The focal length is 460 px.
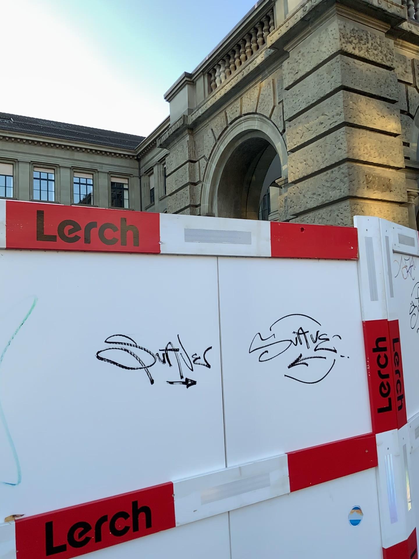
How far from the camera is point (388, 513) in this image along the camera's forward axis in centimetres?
210

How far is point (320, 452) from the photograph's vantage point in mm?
1938

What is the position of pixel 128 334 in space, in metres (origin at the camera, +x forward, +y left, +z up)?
(1.61, 0.28, -0.21)

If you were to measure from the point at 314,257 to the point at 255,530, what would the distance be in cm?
112

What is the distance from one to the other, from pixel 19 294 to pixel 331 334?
1.31m

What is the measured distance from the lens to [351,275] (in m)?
2.17

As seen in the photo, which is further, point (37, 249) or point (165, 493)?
point (165, 493)

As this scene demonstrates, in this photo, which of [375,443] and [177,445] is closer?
[177,445]

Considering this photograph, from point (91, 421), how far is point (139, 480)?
28 centimetres

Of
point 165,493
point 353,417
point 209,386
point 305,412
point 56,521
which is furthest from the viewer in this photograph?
point 353,417

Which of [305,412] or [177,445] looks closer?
[177,445]

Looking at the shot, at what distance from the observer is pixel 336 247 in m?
2.11

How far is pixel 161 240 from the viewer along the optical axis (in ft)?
5.54

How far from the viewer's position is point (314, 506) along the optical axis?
1.91 meters

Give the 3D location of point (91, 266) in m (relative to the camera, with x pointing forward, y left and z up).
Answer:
(1.56, 0.39, 0.02)

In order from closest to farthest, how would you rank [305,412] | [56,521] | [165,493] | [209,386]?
[56,521]
[165,493]
[209,386]
[305,412]

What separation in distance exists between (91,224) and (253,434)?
1.01m

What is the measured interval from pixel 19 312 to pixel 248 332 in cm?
86

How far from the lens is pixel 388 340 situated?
2170 millimetres

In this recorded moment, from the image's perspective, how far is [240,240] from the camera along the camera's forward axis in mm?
1841

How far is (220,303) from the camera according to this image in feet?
5.91

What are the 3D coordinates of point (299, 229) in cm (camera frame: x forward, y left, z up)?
(200, -39, 19)

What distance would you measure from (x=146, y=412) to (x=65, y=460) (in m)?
0.30
